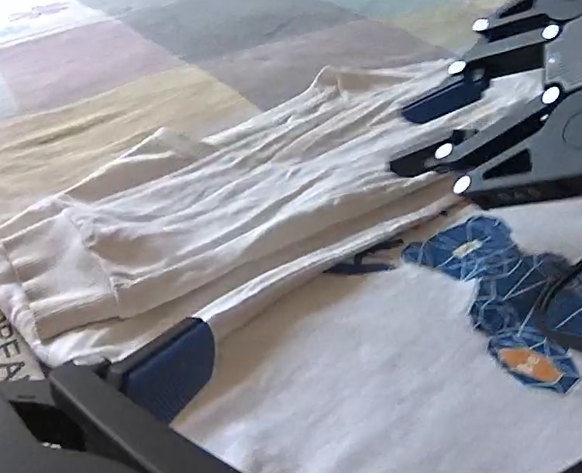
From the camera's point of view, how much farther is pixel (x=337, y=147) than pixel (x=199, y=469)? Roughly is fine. approx. 32cm
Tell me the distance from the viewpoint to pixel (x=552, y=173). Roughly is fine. approx. 19cm
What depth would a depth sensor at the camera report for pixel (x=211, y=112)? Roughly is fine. approx. 45cm
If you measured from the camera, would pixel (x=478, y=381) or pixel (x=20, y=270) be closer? pixel (x=478, y=381)
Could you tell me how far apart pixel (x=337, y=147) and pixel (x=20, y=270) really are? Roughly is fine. approx. 22cm
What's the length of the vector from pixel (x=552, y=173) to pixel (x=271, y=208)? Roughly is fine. approx. 18cm
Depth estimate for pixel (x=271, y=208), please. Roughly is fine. approx. 34cm
